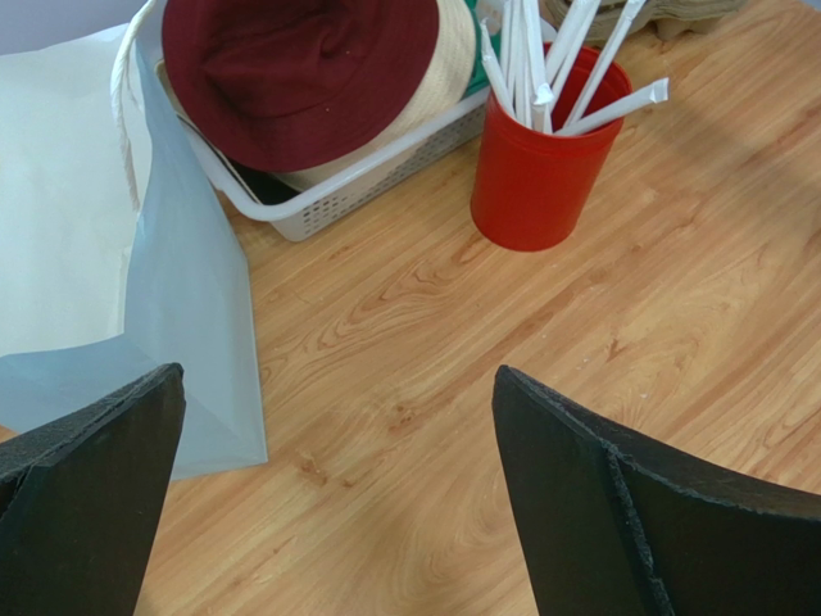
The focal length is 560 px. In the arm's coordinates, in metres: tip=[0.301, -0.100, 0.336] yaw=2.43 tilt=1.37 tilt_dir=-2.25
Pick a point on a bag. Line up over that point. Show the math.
Bag: pixel (68, 282)
Going straight down, the gripper lands at: (392, 531)
Error right in the picture ≈ -0.242 m
Error up in the picture ≈ 0.168 m
Picture right, in the arm's axes = (cos(yaw), sin(yaw)) = (cos(2.43), sin(2.43)) = (-0.757, 0.653)
Picture up, in the arm's axes = (-sin(yaw), cos(yaw)) = (-0.653, -0.757)
Move = error right * picture right + error up * picture up = -0.242 * (-0.757, 0.653) + 0.168 * (-0.653, -0.757) = (0.073, -0.285) m
Goal = tip + move = (0.301, -0.100) + (0.073, -0.285) = (0.374, -0.385) m
Distance to move = sqrt(0.073^2 + (-0.285)^2) = 0.294 m
Lined up to begin with (within 0.02 m)? 0.294 >= 0.02, so no
